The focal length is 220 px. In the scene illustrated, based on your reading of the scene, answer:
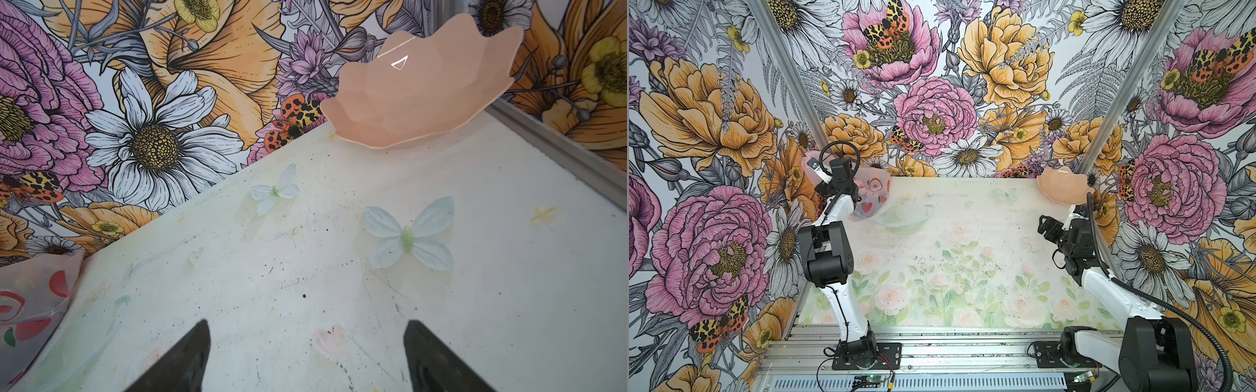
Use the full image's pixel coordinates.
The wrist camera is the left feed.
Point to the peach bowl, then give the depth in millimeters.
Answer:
(425, 91), 374 millimeters

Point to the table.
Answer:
[476,306]

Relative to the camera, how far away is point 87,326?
428 mm

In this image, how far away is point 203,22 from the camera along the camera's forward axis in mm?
335

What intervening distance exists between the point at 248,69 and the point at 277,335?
1.282 ft

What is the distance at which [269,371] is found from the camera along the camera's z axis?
239 mm

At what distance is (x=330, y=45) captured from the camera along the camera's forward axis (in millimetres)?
395

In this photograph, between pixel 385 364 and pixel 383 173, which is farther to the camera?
pixel 383 173

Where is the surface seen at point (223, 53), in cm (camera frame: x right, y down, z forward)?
(-14.8, -21.6, 36.5)

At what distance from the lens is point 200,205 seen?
19.40 inches

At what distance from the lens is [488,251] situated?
0.724 feet

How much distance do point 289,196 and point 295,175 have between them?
4.4 centimetres

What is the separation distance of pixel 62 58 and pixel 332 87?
1.386 feet

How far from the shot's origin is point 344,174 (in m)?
0.359

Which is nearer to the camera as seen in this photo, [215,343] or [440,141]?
[215,343]

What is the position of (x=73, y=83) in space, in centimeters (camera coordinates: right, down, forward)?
(-37.8, -16.6, 34.6)

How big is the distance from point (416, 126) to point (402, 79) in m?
0.102

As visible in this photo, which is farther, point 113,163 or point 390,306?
point 113,163

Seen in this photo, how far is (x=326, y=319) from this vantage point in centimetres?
24.6
